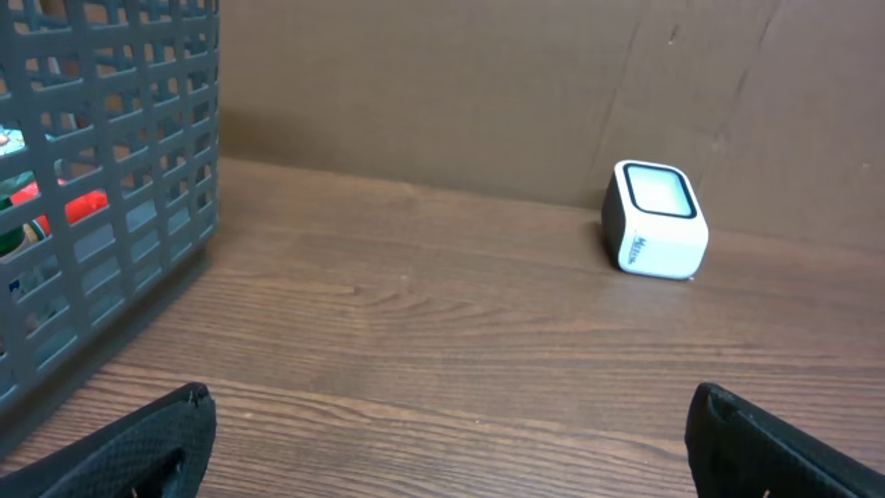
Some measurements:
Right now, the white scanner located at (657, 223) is 43.9cm from the gripper tips.
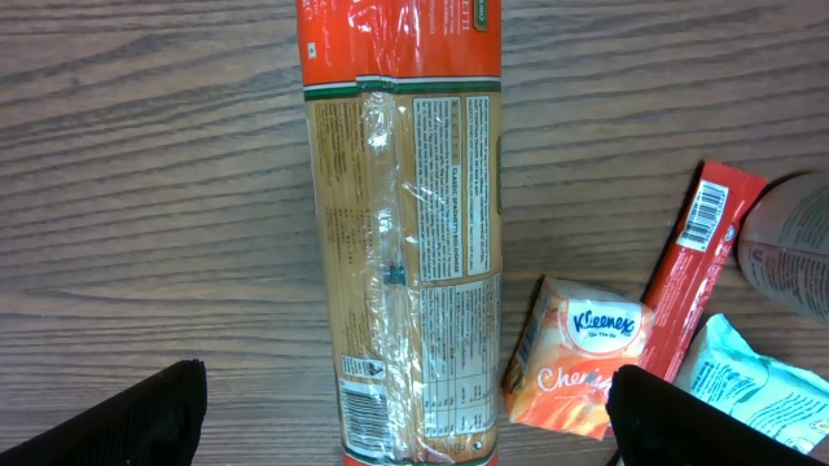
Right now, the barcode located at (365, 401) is 11.9cm from the gripper tips.
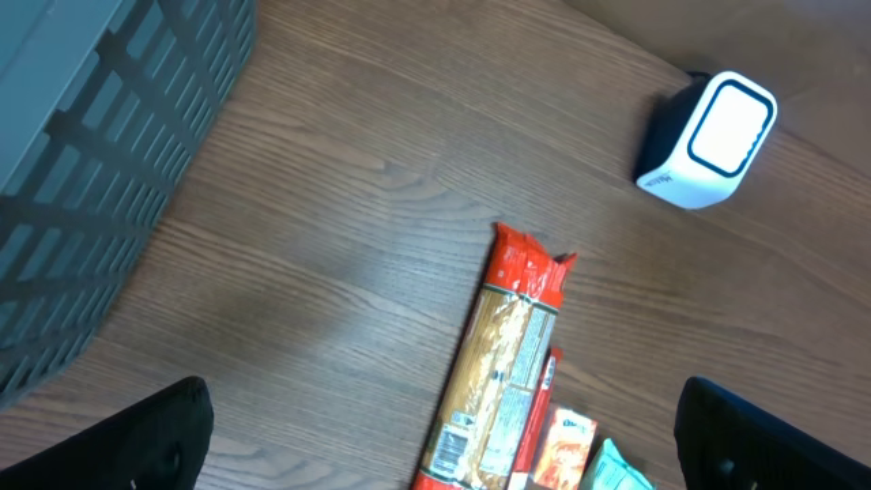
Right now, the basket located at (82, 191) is 20.8cm from the gripper tips.
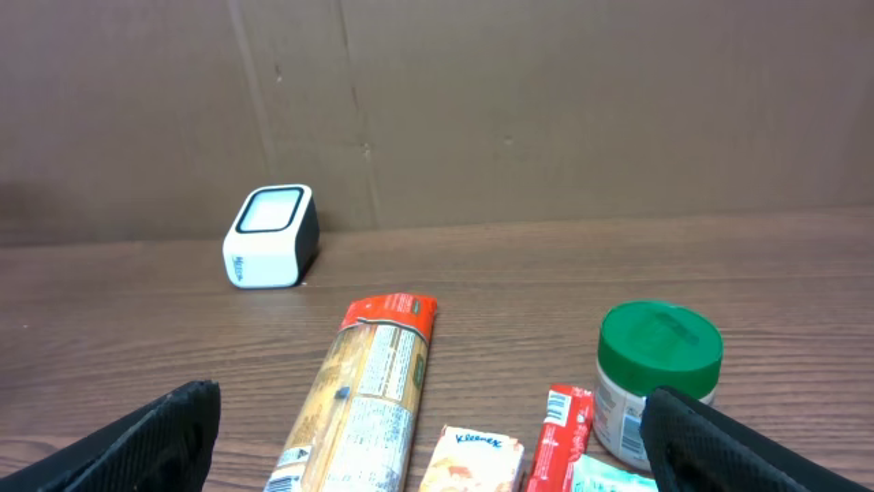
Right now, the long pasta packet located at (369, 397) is 22.2cm from the gripper tips.
